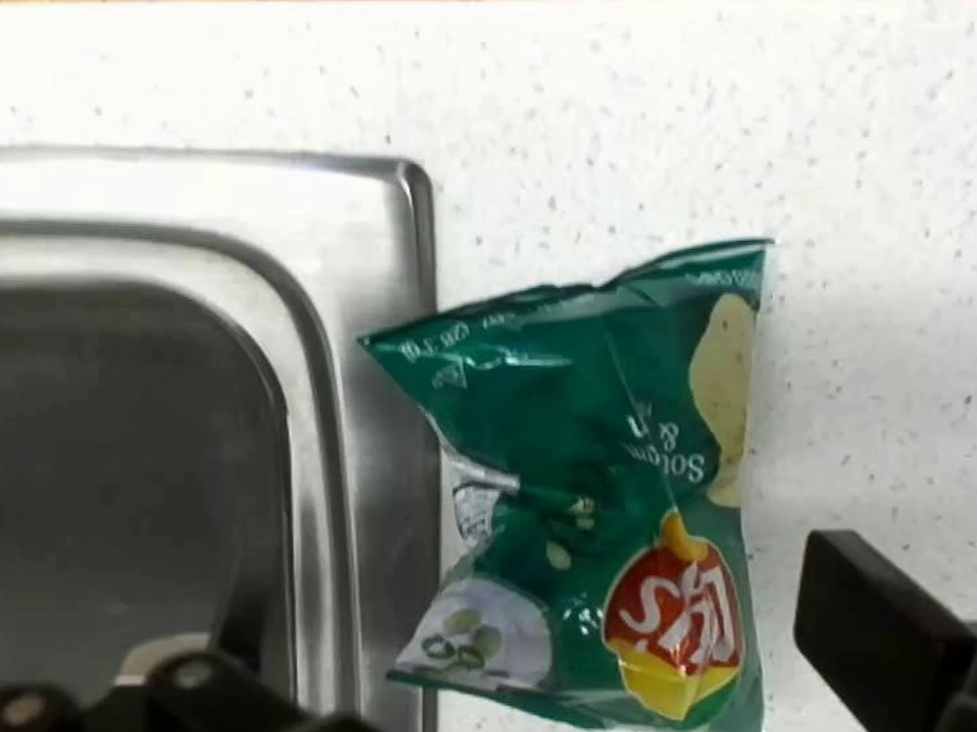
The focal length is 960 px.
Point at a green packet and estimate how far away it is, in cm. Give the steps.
Location: (577, 383)
Opposite edges: (559, 719), (565, 286)
Span in the image = sqrt((565 - 559)^2 + (719 - 286)^2) = 433 px
Real span ≈ 11.7 cm
Distance = focal length * real span / span in the image = 960 * 11.7 / 433 = 25.9 cm
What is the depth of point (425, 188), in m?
0.286
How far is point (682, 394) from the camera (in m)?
0.262
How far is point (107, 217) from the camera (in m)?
0.290
